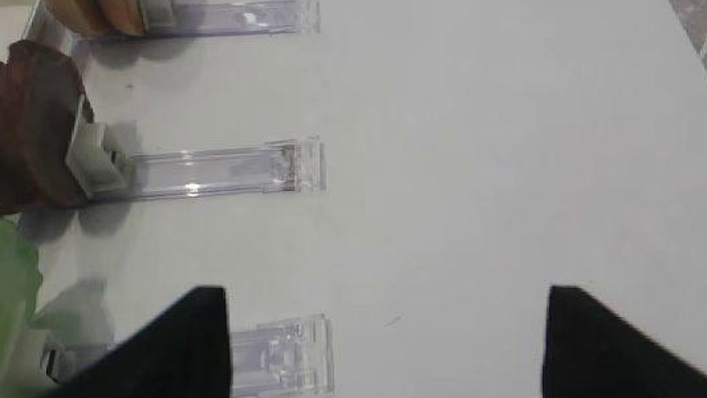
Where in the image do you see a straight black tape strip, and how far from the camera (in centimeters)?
no straight black tape strip in this image

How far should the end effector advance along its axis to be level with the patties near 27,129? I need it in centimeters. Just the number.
17.7

